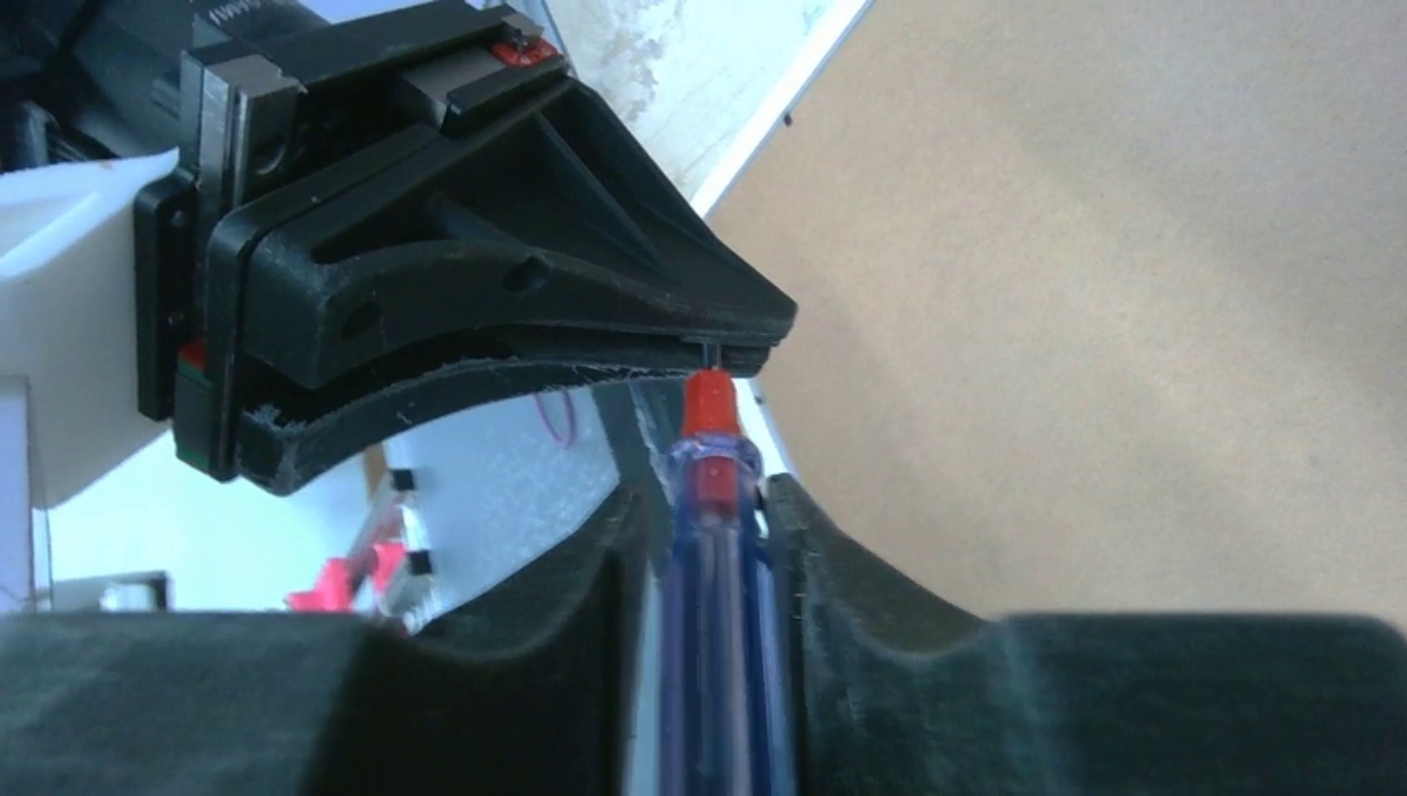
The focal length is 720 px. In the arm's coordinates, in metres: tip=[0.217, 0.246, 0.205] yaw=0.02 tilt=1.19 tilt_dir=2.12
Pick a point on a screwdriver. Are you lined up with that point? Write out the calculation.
Screwdriver: pixel (730, 642)
Spot straight below the gripper: (709, 483)
Offset right in the image ≈ 0.031 m
Offset up in the image ≈ -0.023 m
Image right, in the arm's axes = (cos(yaw), sin(yaw)) = (cos(0.02), sin(0.02)) = (1.000, 0.020)
Image up, in the arm's axes = (-sin(yaw), cos(yaw)) = (-0.020, 1.000)
Move = offset right × image right + offset up × image up = 0.031 × (1.000, 0.020) + (-0.023) × (-0.020, 1.000) = (0.031, -0.022) m
Target = tip + move = (0.217, 0.246) + (0.031, -0.022) = (0.248, 0.224) m
Length of the move = √(0.031² + (-0.022)²) = 0.038 m
Lined up (within 0.02 m)? 0.038 ≥ 0.02, so no
